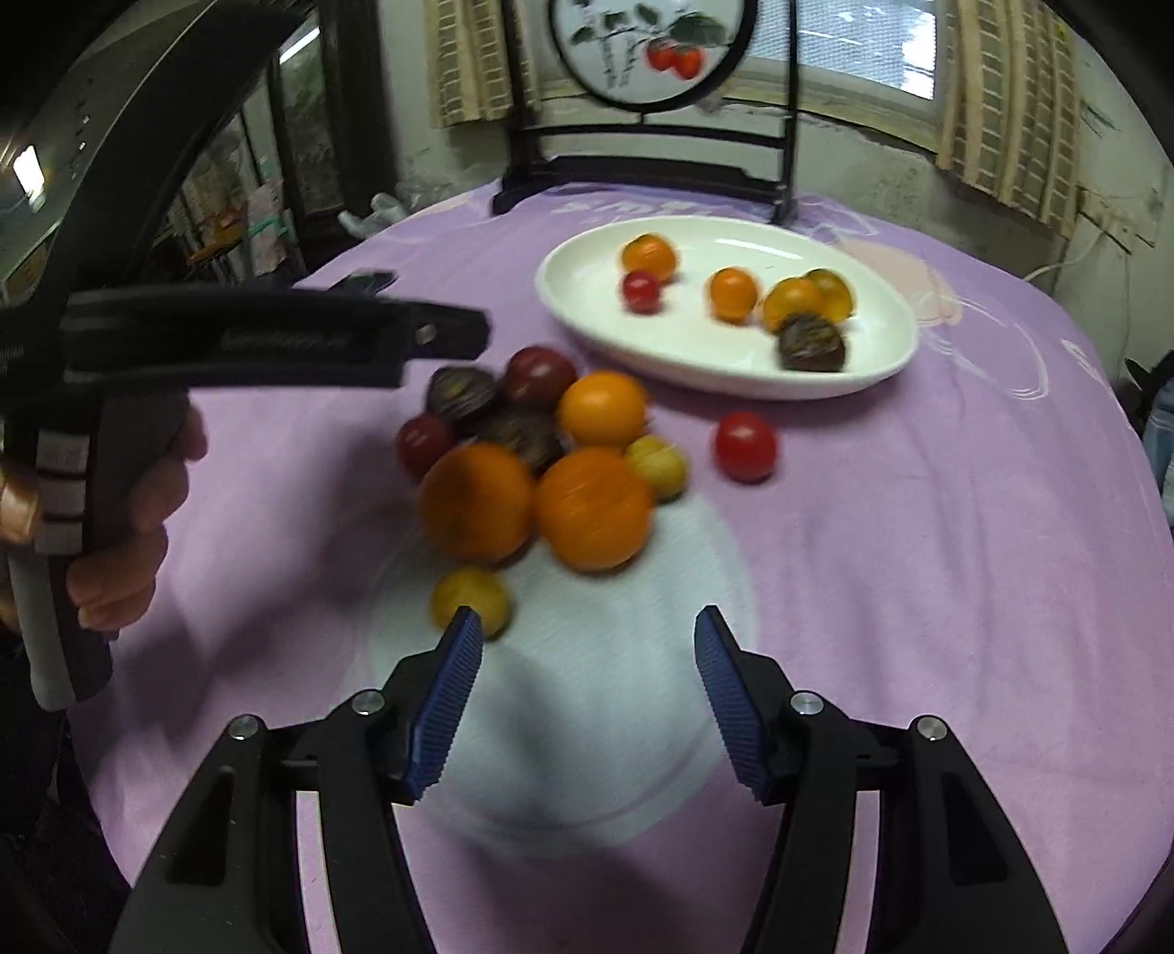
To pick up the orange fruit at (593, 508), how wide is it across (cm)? Around 4.0cm across.
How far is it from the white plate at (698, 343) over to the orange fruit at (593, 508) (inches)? I get 6.1in.
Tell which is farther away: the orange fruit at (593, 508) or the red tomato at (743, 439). The red tomato.
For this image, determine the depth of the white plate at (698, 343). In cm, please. The camera is 25.3cm from the white plate at (698, 343).
